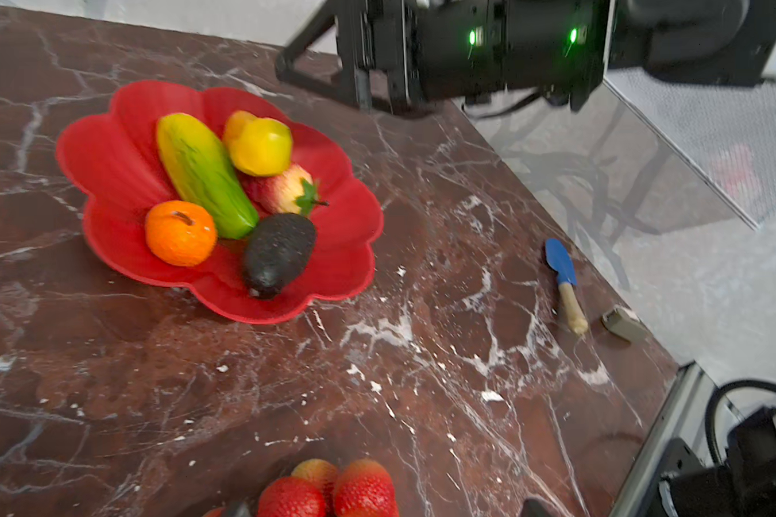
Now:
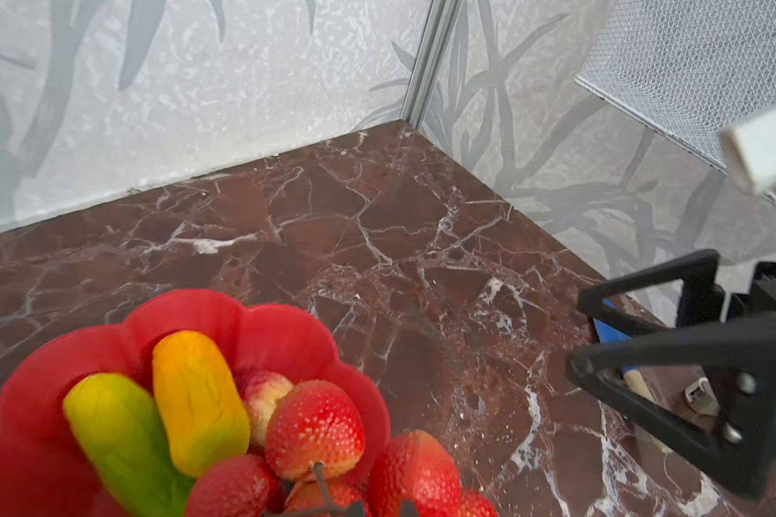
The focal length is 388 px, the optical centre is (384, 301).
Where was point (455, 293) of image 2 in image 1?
[442, 193]
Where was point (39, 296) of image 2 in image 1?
[123, 71]
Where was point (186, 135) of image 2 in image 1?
[250, 4]
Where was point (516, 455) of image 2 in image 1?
[466, 300]
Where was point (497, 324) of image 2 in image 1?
[470, 223]
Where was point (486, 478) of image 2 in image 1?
[441, 303]
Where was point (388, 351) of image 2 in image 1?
[384, 207]
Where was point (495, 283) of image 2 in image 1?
[475, 199]
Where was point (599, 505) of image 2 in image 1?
[520, 349]
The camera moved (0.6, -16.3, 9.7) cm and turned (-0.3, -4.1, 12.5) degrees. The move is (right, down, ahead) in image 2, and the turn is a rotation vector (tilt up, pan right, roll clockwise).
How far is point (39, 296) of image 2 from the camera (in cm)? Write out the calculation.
Same point in image 1: (123, 71)
Lens distortion: small, but non-square pixels can throw off triangulation
Depth: about 32.9 cm
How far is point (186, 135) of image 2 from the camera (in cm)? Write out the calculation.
Same point in image 1: (250, 4)
Lens distortion: small, but non-square pixels can throw off triangulation
Depth: about 46.2 cm
